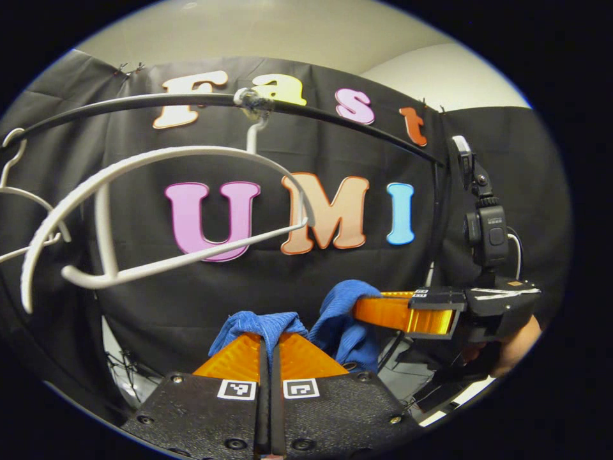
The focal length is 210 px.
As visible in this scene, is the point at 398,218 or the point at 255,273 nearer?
the point at 255,273

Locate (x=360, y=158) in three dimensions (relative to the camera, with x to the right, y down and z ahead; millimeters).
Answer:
(218, -310, 728)

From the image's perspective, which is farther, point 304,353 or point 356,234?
point 356,234

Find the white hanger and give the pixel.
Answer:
(160,211)

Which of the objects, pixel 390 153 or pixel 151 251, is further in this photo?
pixel 390 153

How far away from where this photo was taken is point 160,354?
503 millimetres

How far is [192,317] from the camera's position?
540 mm

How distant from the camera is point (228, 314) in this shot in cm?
58.3

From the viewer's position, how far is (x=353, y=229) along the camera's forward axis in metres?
0.721

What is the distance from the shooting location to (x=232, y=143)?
0.583 metres

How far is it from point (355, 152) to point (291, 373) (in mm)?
788

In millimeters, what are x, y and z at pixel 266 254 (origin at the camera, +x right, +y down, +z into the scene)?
(-122, 86, 616)

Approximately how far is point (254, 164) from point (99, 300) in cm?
79.7

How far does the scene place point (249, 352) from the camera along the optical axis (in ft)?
0.303

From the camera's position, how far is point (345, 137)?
69.9cm

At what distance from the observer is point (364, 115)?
75.2 cm

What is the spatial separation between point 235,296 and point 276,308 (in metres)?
0.147

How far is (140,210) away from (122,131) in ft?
1.190
